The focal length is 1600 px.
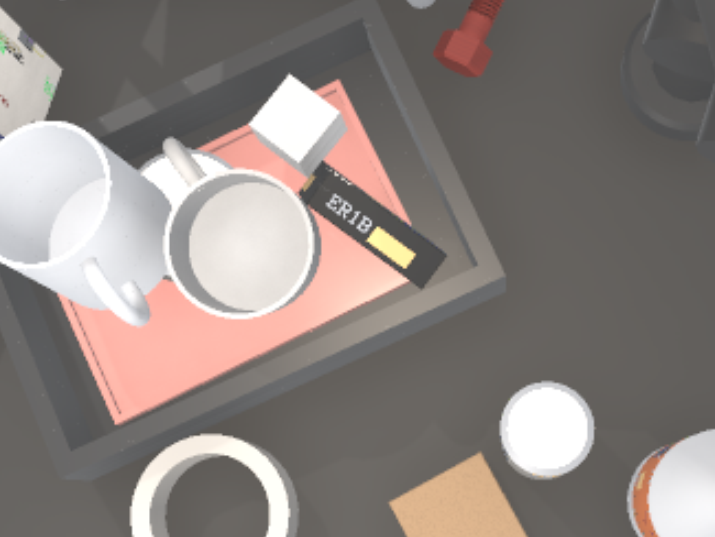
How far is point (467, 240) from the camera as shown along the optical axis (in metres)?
0.982

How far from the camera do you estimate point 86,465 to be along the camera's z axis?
98.3 centimetres

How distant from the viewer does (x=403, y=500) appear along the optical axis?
1.014 meters

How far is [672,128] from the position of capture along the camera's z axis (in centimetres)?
102.6

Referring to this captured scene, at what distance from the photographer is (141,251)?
3.179 ft
